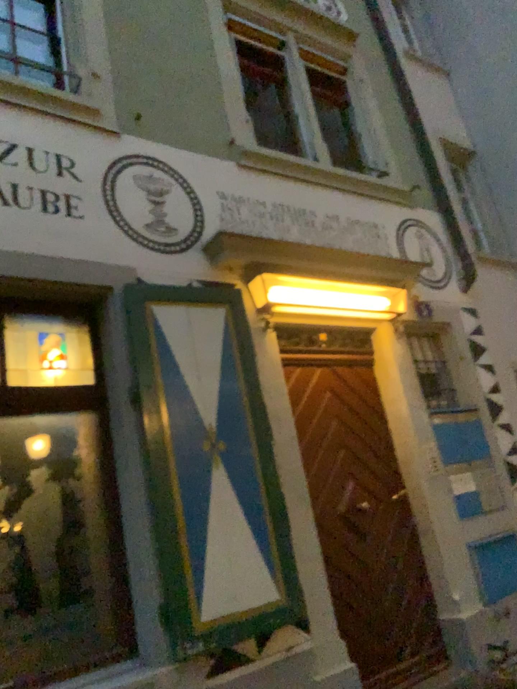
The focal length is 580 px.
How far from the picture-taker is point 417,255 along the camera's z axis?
4.96 m

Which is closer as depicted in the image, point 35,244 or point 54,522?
point 54,522

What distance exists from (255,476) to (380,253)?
7.39 ft

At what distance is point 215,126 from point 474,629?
3.93 meters

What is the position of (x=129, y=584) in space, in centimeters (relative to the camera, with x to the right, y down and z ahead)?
(-64, 124, 289)

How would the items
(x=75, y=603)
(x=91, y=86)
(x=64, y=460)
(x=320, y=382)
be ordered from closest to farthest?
(x=75, y=603) < (x=64, y=460) < (x=91, y=86) < (x=320, y=382)

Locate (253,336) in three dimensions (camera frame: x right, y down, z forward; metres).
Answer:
(-0.03, 0.00, 3.60)

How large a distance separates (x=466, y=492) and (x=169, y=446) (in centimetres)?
252

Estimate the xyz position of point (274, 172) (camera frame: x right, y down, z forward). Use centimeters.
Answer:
(13, -125, 437)

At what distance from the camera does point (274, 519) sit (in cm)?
319

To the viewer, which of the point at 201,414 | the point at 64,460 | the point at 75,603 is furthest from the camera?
the point at 201,414

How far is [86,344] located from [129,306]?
1.84ft

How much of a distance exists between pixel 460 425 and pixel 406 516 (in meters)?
0.91

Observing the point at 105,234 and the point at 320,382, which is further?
the point at 320,382

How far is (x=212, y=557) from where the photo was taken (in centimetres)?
291

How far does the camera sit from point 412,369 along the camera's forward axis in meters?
4.46

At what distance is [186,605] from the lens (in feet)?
9.06

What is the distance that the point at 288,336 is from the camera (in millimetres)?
4035

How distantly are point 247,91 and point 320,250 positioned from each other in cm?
161

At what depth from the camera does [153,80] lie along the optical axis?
398cm

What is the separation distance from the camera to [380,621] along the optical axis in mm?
3680

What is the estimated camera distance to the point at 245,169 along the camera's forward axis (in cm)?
419

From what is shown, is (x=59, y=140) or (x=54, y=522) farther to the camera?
(x=59, y=140)
